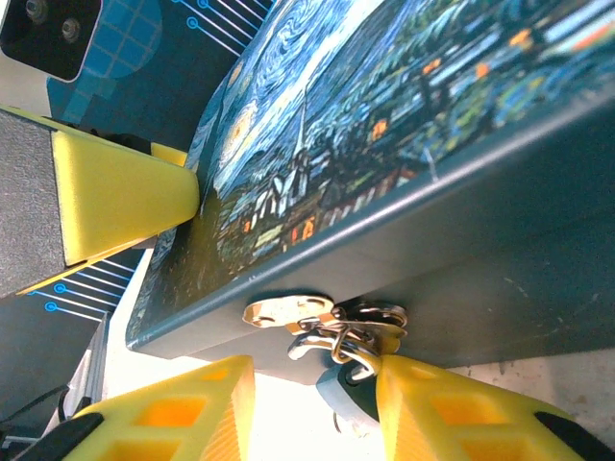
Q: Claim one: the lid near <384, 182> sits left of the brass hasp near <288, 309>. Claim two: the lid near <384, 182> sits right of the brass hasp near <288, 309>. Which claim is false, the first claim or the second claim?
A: the first claim
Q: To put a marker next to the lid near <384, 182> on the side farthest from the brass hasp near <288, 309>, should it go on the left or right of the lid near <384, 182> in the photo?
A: right
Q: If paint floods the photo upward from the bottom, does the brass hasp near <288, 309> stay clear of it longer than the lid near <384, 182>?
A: no
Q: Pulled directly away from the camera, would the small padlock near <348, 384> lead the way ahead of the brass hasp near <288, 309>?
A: yes
